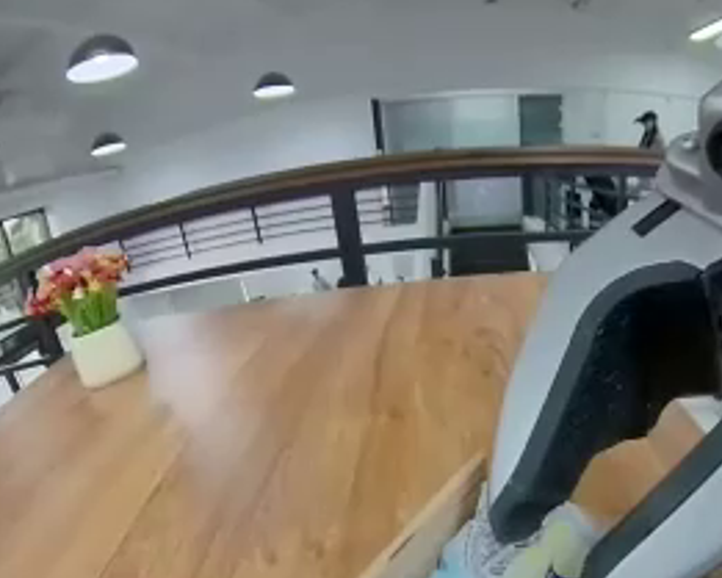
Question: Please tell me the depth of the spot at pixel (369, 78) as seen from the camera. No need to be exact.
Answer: 6.1 m

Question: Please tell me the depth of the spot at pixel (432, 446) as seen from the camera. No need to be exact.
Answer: 0.3 m

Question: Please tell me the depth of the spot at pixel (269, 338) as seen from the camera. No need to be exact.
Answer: 0.6 m

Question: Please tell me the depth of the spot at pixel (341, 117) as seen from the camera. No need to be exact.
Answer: 6.3 m

